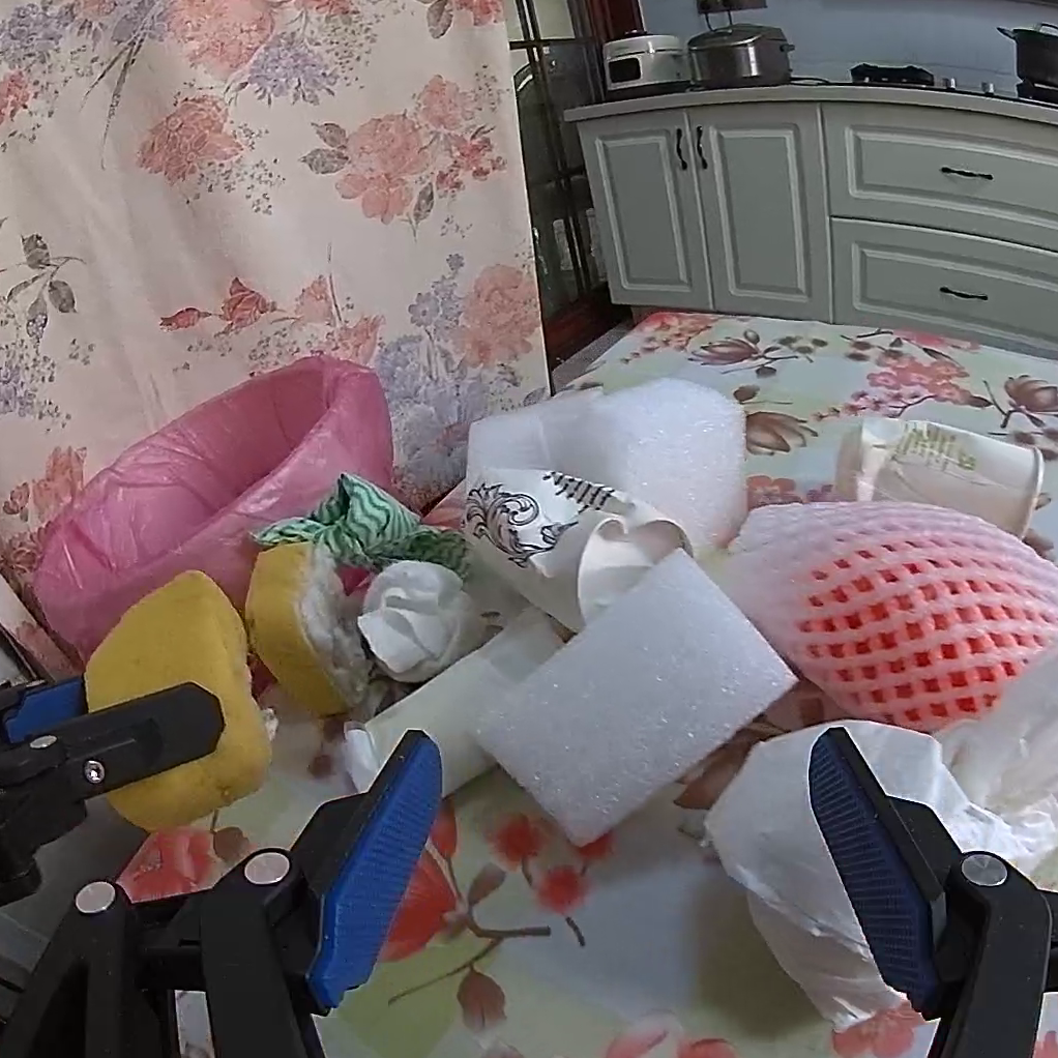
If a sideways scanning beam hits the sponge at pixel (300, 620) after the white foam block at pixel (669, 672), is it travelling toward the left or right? left
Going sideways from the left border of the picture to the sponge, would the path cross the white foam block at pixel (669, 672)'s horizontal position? no
